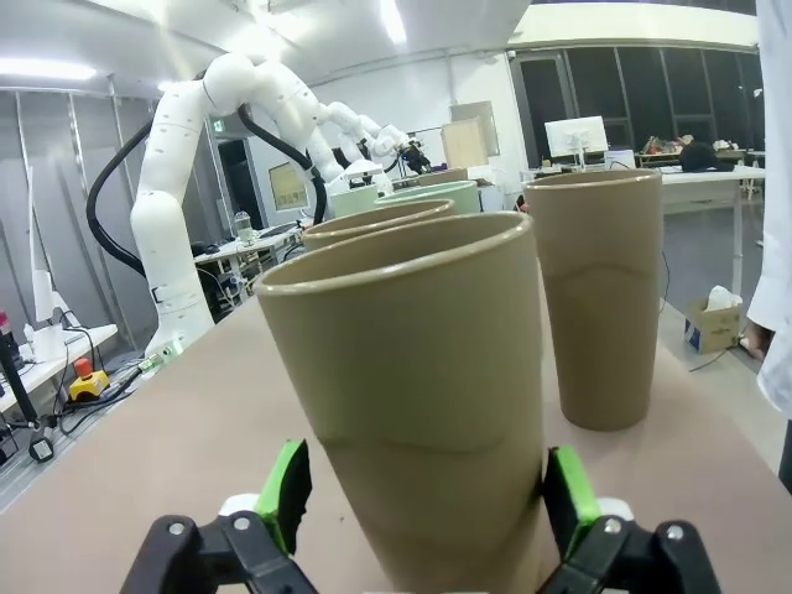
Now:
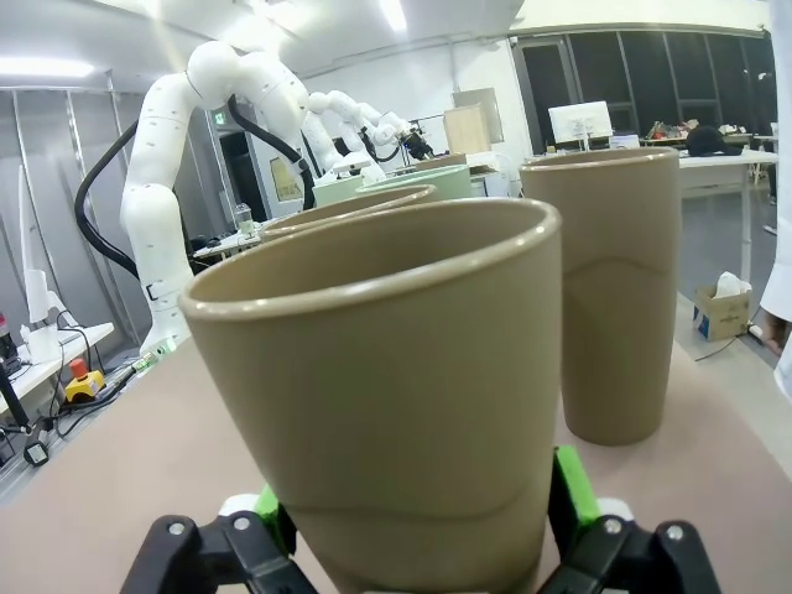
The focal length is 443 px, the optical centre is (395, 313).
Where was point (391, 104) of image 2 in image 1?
[389, 116]
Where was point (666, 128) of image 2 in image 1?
[661, 143]
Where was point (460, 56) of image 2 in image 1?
[458, 69]
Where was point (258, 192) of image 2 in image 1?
[254, 200]
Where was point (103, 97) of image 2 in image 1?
[104, 101]
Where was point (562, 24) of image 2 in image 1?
[560, 38]
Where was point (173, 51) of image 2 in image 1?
[179, 58]
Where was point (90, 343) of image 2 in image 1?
[95, 343]
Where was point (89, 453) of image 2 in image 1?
[108, 444]
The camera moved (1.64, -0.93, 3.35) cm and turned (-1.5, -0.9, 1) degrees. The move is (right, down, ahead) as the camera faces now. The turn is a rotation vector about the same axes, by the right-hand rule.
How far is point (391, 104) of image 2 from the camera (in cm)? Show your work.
Match in image 1: (389, 116)
Lens distortion: too large to triangulate
Depth by eye ≈ 544.3 cm
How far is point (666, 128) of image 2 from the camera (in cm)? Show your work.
Match in image 1: (661, 143)
Lens distortion: too large to triangulate
Depth by eye ≈ 487.3 cm
